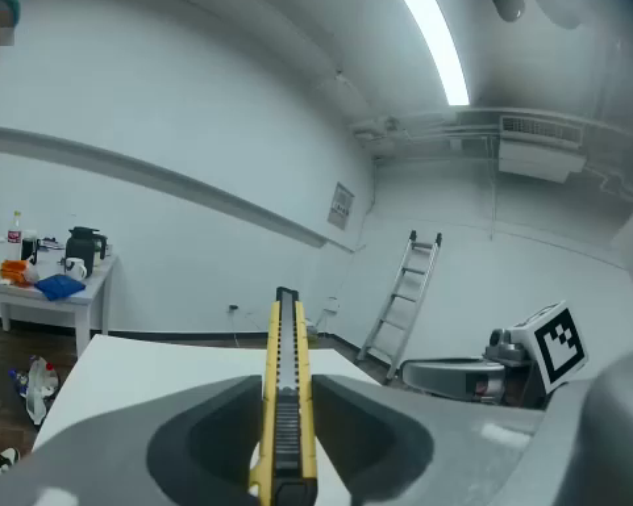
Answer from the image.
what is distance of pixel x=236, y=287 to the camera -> 182.7 cm.
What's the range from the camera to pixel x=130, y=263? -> 111.1 cm, roughly.
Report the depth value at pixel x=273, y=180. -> Approximately 185.1 cm.
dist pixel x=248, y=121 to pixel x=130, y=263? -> Roughly 156.2 cm.
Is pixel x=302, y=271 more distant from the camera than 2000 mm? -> yes
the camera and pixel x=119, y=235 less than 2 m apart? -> yes
